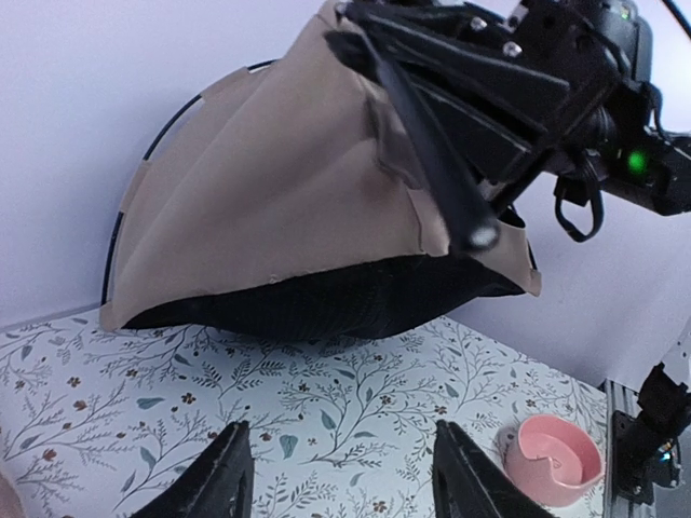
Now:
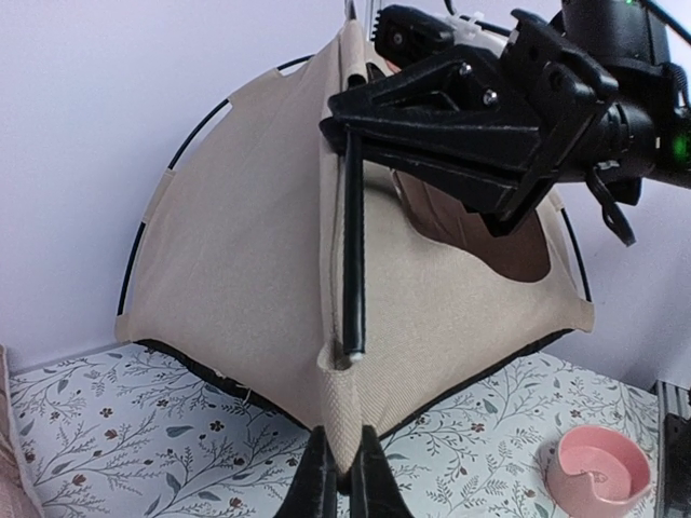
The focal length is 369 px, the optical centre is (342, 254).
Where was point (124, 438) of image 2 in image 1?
[94, 410]
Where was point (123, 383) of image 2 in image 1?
[90, 351]
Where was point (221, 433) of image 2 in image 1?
[193, 405]
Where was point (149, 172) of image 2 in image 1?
[129, 131]
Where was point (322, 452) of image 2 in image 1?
on the gripper
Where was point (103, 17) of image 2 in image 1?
out of view
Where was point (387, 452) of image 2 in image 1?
[356, 430]
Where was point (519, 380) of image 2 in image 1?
[478, 367]
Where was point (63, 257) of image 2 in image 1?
[32, 215]
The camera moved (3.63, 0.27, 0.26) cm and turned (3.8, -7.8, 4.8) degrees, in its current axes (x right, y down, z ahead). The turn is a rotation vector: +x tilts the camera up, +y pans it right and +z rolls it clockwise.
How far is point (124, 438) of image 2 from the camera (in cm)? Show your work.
In image 1: (94, 410)
Lens distortion: too large to triangulate
Depth by eye ≈ 32.5 cm
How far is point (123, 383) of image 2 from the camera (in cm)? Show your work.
In image 1: (90, 351)
Lens distortion: too large to triangulate
Depth by eye ≈ 41.2 cm
